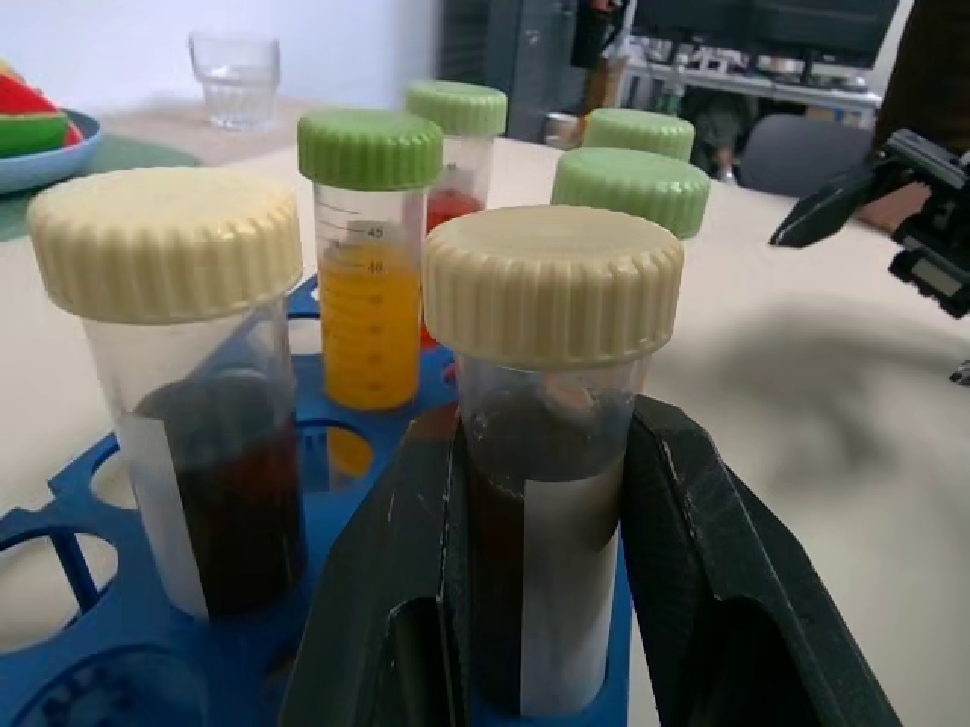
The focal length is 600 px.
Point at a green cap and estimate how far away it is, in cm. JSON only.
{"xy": [352, 150], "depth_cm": 13.8}
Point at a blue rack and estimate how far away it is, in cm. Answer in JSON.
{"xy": [132, 662], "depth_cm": 10.4}
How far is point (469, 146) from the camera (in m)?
0.208
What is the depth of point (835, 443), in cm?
25.3
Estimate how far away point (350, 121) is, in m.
0.145
